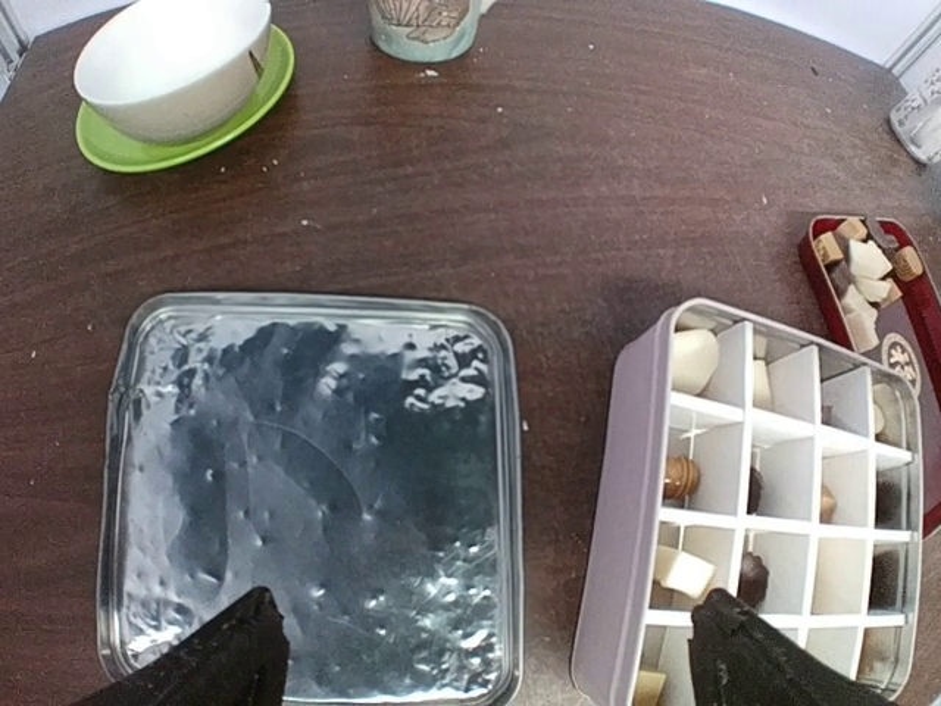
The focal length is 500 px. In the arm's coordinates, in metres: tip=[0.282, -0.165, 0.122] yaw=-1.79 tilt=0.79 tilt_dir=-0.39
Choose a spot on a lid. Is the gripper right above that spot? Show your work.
Lid: pixel (315, 449)
Spot straight below the gripper: (441, 582)
Offset right in the image: about -0.057 m
Offset up in the image: about 0.055 m
Image right, in the arm's axes = (cos(yaw), sin(yaw)) = (cos(-1.79), sin(-1.79)) = (-0.217, -0.976)
Image up, in the arm's axes = (-sin(yaw), cos(yaw)) = (0.976, -0.217)
Move = offset right * image right + offset up * image up = -0.057 * (-0.217, -0.976) + 0.055 * (0.976, -0.217) = (0.066, 0.044) m
New position = tip + move = (0.282, -0.165) + (0.066, 0.044) = (0.348, -0.121) m
Distance to move = sqrt(0.066^2 + 0.044^2) = 0.079 m
Lined up (within 0.02 m)? 0.079 >= 0.02, so no
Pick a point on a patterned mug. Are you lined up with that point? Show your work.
Patterned mug: pixel (416, 30)
Spot straight below the gripper: (441, 582)
Offset right in the image: about -0.035 m
Offset up in the image: about 0.310 m
Image right, in the arm's axes = (cos(yaw), sin(yaw)) = (cos(-1.79), sin(-1.79)) = (-0.217, -0.976)
Image up, in the arm's axes = (-sin(yaw), cos(yaw)) = (0.976, -0.217)
Move = offset right * image right + offset up * image up = -0.035 * (-0.217, -0.976) + 0.310 * (0.976, -0.217) = (0.310, -0.033) m
New position = tip + move = (0.282, -0.165) + (0.310, -0.033) = (0.592, -0.198) m
Distance to move = sqrt(0.310^2 + (-0.033)^2) = 0.312 m
Lined up (within 0.02 m)? 0.312 >= 0.02, so no
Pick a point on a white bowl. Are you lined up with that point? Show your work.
White bowl: pixel (171, 66)
Spot straight below the gripper: (441, 582)
Offset right in the image: about -0.191 m
Offset up in the image: about 0.272 m
Image right, in the arm's axes = (cos(yaw), sin(yaw)) = (cos(-1.79), sin(-1.79)) = (-0.217, -0.976)
Image up, in the arm's axes = (-sin(yaw), cos(yaw)) = (0.976, -0.217)
Move = offset right * image right + offset up * image up = -0.191 * (-0.217, -0.976) + 0.272 * (0.976, -0.217) = (0.307, 0.127) m
New position = tip + move = (0.282, -0.165) + (0.307, 0.127) = (0.589, -0.038) m
Distance to move = sqrt(0.307^2 + 0.127^2) = 0.332 m
Lined up (within 0.02 m)? 0.332 >= 0.02, so no
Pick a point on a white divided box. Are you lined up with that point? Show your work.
White divided box: pixel (838, 599)
Spot straight below the gripper: (441, 582)
Offset right in the image: about 0.195 m
Offset up in the image: about -0.026 m
Image right, in the arm's axes = (cos(yaw), sin(yaw)) = (cos(-1.79), sin(-1.79)) = (-0.217, -0.976)
Image up, in the arm's axes = (-sin(yaw), cos(yaw)) = (0.976, -0.217)
Move = offset right * image right + offset up * image up = 0.195 * (-0.217, -0.976) + (-0.026) * (0.976, -0.217) = (-0.068, -0.185) m
New position = tip + move = (0.282, -0.165) + (-0.068, -0.185) = (0.214, -0.350) m
Distance to move = sqrt((-0.068)^2 + (-0.185)^2) = 0.197 m
Lined up (within 0.02 m)? 0.197 >= 0.02, so no
